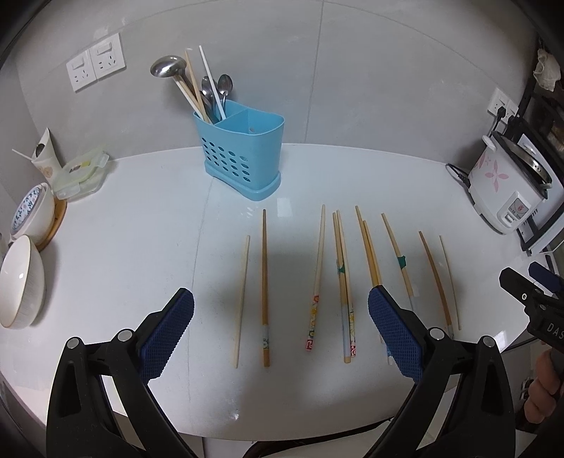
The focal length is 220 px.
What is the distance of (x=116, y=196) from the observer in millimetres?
379

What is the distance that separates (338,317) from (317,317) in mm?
29

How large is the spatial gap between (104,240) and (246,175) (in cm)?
30.3

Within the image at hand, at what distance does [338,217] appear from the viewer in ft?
1.199

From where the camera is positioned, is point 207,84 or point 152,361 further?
point 207,84

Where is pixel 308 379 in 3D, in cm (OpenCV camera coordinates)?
(3.6, 18.4, 22.3)

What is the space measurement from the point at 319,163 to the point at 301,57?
233mm

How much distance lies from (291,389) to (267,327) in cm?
8.9

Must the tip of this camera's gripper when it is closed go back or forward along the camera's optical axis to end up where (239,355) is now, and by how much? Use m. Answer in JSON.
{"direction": "forward", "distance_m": 0.107}

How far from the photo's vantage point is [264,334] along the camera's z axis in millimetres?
256

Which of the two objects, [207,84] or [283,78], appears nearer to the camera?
[207,84]

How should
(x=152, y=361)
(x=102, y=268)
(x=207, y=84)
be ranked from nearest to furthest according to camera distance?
(x=152, y=361) < (x=102, y=268) < (x=207, y=84)

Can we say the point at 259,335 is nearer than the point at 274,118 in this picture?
Yes

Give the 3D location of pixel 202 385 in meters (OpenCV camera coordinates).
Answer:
(-0.097, 0.193, 0.210)

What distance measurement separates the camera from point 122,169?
0.432m

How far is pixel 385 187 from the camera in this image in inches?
16.62

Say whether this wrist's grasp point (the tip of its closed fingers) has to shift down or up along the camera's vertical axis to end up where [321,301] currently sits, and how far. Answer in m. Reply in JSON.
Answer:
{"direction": "down", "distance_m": 0.061}

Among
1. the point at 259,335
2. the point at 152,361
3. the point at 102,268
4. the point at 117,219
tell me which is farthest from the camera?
the point at 117,219

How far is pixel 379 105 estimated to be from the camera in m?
0.390

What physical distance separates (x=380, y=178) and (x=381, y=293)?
41.3 centimetres

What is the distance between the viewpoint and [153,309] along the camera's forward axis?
0.852 ft

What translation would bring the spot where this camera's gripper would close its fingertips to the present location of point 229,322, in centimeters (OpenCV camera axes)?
(-6.5, 8.4, 13.1)

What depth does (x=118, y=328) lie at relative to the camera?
0.234 m

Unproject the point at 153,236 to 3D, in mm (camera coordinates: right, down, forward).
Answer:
(-217, 8, 329)

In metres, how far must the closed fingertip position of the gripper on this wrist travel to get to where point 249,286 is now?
0.172

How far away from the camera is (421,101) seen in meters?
0.362

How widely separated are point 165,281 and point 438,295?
17.48 inches
